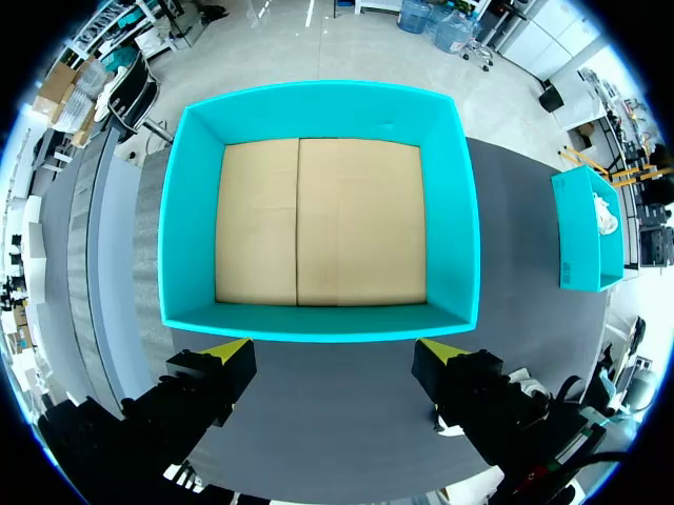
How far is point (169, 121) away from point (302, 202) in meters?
1.589

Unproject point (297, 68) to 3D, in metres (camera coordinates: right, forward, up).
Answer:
(-0.215, 0.907, 1.070)

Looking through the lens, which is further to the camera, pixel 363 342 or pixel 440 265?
pixel 363 342

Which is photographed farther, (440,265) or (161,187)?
(161,187)

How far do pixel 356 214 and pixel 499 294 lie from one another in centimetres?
32.4

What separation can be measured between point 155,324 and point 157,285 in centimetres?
8.9

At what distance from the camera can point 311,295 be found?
34.2 cm

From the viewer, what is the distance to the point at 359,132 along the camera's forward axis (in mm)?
324

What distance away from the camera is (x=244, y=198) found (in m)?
0.341

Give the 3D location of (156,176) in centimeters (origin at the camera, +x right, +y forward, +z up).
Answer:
(-39.6, 34.9, 18.1)

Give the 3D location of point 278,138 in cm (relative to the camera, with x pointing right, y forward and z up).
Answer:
(-9.9, 33.7, 20.7)

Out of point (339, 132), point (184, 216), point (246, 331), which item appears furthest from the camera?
point (339, 132)

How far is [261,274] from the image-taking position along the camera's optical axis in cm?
34.0

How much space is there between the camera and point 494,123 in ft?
3.346

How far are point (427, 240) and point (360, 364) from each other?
23.6cm

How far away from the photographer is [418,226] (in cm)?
34.7

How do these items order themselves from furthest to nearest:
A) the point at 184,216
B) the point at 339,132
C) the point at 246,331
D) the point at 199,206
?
the point at 339,132
the point at 199,206
the point at 184,216
the point at 246,331

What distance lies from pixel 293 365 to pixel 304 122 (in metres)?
0.397

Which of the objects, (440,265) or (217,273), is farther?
(217,273)

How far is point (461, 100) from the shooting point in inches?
40.37

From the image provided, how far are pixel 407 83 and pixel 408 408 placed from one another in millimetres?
1654

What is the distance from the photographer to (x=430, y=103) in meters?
0.228

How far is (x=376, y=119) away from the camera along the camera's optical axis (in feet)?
0.932
